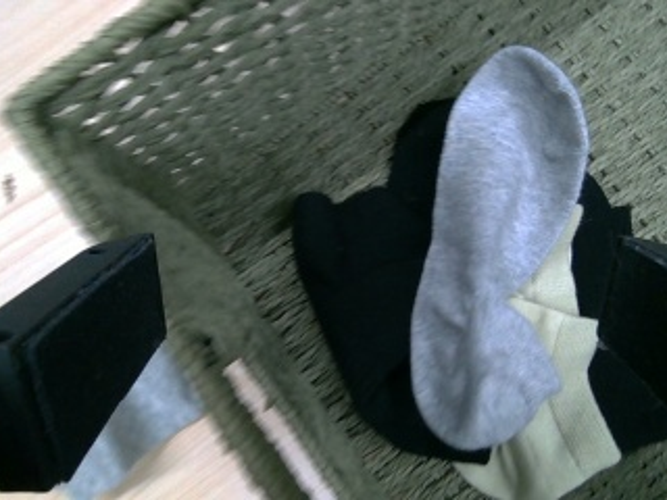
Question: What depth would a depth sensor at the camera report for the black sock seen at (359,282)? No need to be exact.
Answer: The black sock seen at (359,282) sits about 20 centimetres away.

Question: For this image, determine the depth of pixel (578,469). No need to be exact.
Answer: I'd say 18 centimetres.

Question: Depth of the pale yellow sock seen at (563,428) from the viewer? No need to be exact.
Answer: It's roughly 18 centimetres from the lens.

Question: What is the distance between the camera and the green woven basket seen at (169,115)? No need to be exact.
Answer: Roughly 17 centimetres.

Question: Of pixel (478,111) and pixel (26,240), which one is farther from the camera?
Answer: Pixel (26,240).

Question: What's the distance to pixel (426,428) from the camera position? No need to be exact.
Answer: The depth is 19 centimetres.

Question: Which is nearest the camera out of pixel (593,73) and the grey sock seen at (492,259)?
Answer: It's the grey sock seen at (492,259).

